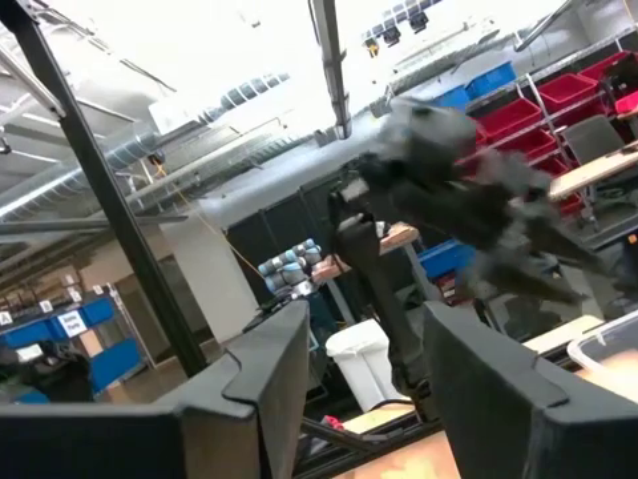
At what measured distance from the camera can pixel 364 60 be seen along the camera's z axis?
4312mm

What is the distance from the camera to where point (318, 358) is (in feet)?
9.298

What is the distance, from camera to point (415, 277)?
324.9cm

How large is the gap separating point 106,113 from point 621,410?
4312 millimetres

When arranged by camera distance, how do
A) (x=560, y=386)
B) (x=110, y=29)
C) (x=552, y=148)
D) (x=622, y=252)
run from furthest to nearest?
(x=552, y=148) > (x=110, y=29) > (x=622, y=252) > (x=560, y=386)

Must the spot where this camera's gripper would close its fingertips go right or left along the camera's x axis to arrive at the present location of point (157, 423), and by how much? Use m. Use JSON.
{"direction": "left", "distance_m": 0.026}

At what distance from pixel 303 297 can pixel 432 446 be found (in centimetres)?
213.9

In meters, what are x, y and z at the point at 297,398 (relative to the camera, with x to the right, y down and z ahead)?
(-0.004, 0.032, 0.086)

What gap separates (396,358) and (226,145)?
429.2 centimetres

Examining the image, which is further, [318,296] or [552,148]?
[552,148]

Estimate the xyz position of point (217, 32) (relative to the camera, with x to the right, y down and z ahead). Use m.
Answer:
(-0.787, -1.603, 3.336)

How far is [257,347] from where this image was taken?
76mm

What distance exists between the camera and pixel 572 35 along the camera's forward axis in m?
4.549

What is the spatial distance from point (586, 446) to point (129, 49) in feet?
12.128

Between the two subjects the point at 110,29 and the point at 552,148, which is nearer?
the point at 110,29

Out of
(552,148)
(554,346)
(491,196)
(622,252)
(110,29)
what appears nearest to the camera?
(491,196)

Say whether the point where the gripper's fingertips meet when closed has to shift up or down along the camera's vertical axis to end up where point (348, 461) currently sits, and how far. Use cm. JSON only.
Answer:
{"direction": "down", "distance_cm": 39.3}

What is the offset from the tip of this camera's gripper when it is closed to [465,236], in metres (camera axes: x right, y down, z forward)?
(0.133, -0.022, 0.315)

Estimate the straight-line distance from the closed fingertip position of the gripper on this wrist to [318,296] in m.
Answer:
2.769

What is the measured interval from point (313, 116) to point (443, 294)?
2507 mm

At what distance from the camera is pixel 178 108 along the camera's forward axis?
145.12 inches

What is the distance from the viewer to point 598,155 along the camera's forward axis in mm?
3576

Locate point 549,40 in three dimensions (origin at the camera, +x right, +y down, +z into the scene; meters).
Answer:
(2.579, -2.222, 4.707)

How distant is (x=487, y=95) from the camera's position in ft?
14.625

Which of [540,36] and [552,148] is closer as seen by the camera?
[552,148]

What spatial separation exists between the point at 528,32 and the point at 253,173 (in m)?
3.457

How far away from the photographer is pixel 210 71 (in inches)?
146.40
